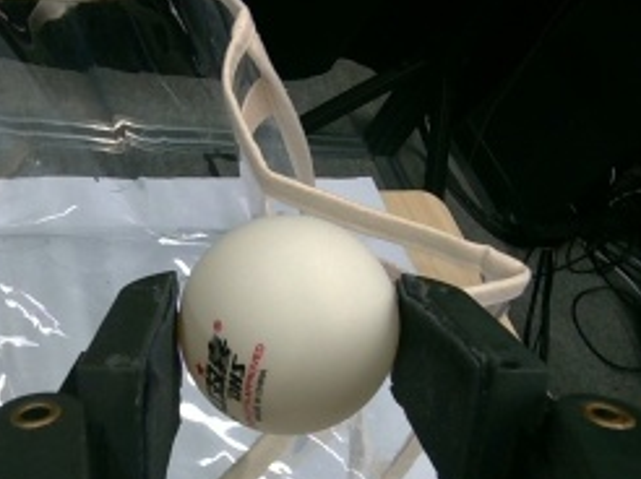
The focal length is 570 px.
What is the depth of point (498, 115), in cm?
138.2
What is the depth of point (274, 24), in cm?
123.2
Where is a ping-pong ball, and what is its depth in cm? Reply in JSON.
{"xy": [290, 316], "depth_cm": 8.4}
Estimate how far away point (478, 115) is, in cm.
141.9
